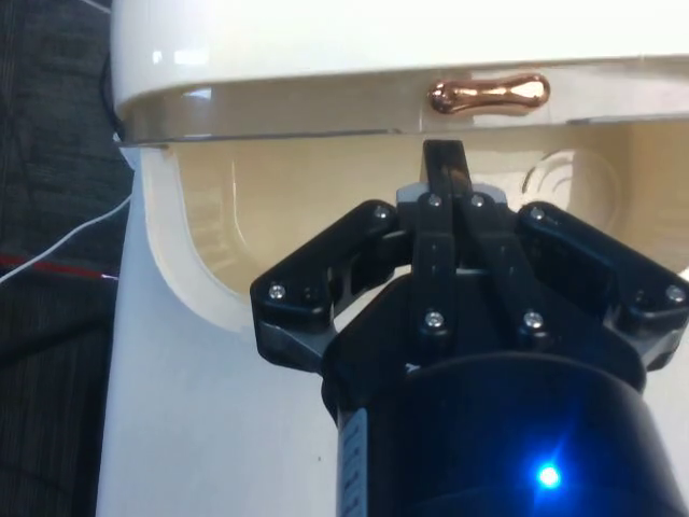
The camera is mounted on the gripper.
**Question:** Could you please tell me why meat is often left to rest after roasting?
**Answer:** Resting helps the meat hold on to its juices, so that less liquid runs out when it is carved.

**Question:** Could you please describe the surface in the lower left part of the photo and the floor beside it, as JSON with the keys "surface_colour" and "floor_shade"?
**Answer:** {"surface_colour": "white", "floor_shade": "dark"}

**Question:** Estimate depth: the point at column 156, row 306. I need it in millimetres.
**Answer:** 547 millimeters

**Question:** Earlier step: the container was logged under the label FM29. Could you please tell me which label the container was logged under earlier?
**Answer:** The container was logged under the label FM29.

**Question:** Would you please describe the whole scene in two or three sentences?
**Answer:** A black robotic gripper with a glowing blue light reaches over a cream-coloured container with a white and clear cover that has a shiny copper handle. The container sits on a pale surface. A dark floor with a thin white cable and a red line is visible on the left.

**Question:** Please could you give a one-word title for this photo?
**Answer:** Gripper

